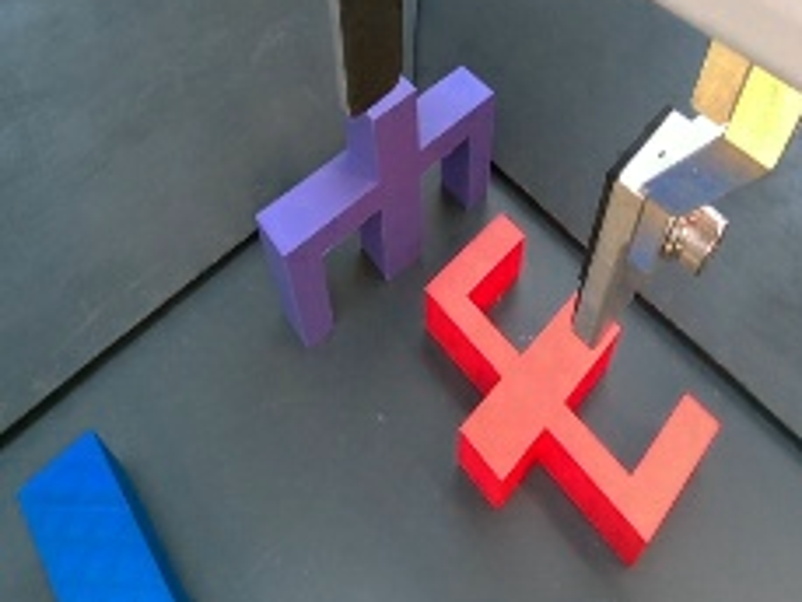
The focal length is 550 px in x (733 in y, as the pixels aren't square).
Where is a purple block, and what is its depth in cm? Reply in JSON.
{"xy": [372, 190], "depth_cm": 30.9}
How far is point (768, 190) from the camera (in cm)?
30.9
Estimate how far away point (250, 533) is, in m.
0.287
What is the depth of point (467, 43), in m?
0.417
